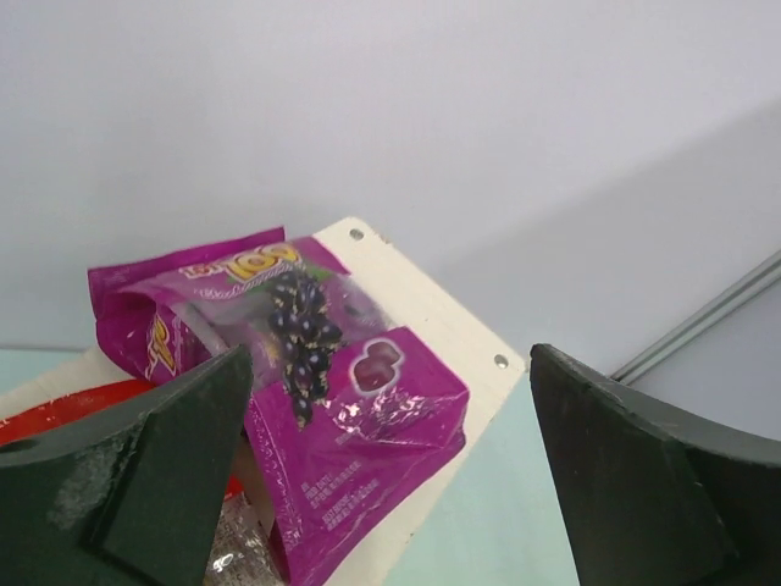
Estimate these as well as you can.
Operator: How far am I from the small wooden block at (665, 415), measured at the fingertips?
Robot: Small wooden block not visible
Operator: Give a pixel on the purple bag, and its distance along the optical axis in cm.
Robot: (331, 402), 23.1 centimetres
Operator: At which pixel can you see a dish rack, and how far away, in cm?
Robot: No dish rack in this image
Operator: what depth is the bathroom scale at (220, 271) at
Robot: Not in the image
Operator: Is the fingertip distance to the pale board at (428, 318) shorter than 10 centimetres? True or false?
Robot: False
